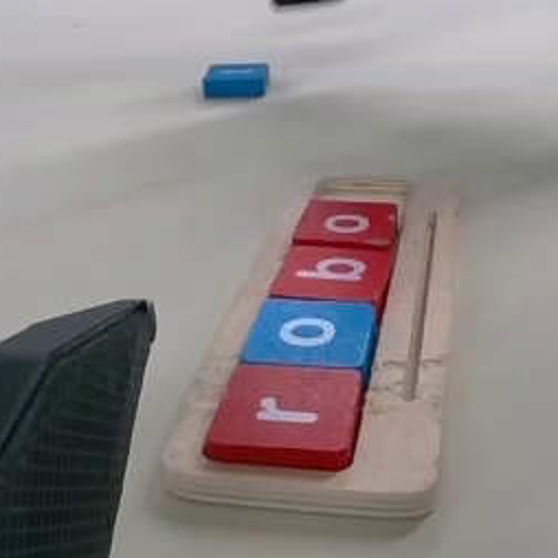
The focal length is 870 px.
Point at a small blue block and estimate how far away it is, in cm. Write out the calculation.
Pixel: (293, 332)
Opposite edges: (253, 328), (374, 339)
Apparent size = sqrt((374 - 253)^2 + (339 - 328)^2) = 121 px
Physical size ≈ 3.0 cm
Distance from the camera = focal length * physical size / apparent size = 870 * 3.0 / 121 = 21.6 cm
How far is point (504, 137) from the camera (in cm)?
36.9
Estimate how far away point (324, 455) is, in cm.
17.1
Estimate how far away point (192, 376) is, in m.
0.22
